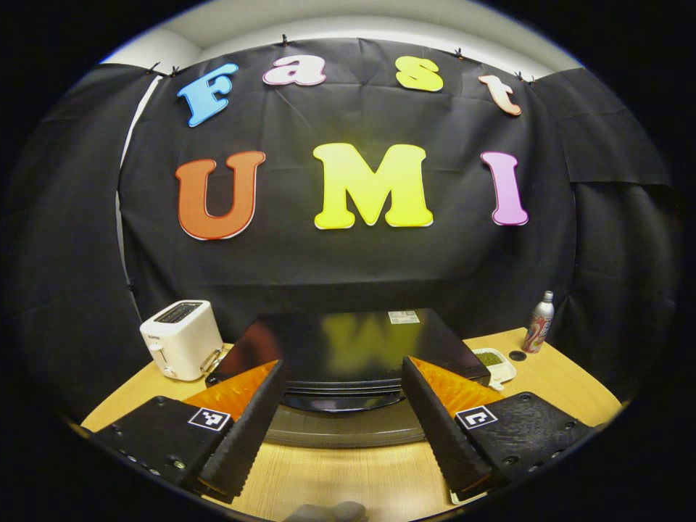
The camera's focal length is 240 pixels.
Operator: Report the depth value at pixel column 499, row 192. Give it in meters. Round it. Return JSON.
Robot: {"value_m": 0.59}
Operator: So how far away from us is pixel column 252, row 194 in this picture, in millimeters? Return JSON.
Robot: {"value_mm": 564}
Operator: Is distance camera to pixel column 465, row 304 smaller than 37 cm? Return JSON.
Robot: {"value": false}
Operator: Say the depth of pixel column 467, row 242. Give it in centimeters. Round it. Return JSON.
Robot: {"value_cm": 61}
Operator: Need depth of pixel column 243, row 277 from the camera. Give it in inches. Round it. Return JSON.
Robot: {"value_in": 23}
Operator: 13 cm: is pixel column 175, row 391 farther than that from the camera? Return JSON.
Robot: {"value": true}
